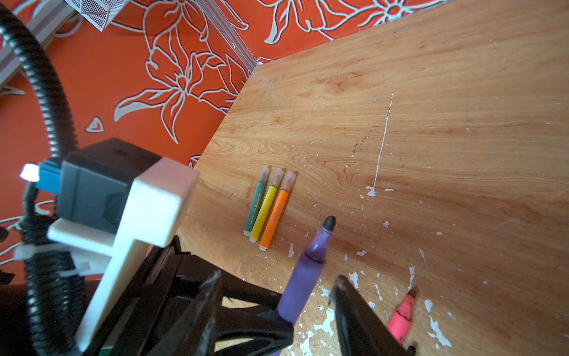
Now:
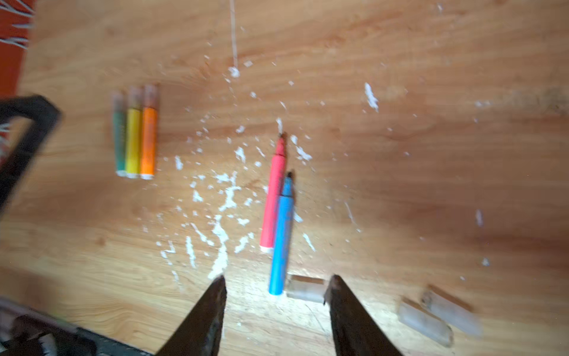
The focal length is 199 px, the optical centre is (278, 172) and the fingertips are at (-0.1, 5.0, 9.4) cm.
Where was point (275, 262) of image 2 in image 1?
out of view
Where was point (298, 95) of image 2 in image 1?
[448, 253]
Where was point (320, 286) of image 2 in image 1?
out of view
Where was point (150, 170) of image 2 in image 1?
[267, 243]
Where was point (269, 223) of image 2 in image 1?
out of view
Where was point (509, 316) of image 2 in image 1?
out of view
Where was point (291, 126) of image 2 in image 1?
[428, 286]
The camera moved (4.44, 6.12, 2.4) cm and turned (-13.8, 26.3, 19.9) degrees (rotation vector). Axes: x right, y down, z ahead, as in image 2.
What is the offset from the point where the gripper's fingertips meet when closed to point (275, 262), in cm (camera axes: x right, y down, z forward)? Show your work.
In image 1: out of view, so can't triangulate
Depth: about 20.5 cm
Right of the camera: about -0.2 cm
Down from the camera: about 8.7 cm
From the fingertips = (right, down, depth) - fingertips = (-0.2, 8.7, 20.5) - (-0.1, 5.0, 9.4) = (-0.1, 3.7, 11.1) cm
Between the fingers? no
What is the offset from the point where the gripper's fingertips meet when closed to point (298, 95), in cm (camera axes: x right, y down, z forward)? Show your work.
In image 1: (448, 253)
Lens distortion: small, but non-square pixels can throw off triangulation
Depth: about 23.7 cm
Right of the camera: about 2.5 cm
Down from the camera: about -8.6 cm
From the fingertips = (right, down, depth) - fingertips = (2.5, -8.6, 23.7) - (-0.1, 5.0, 9.4) = (2.6, -13.6, 14.3) cm
Between the fingers? no
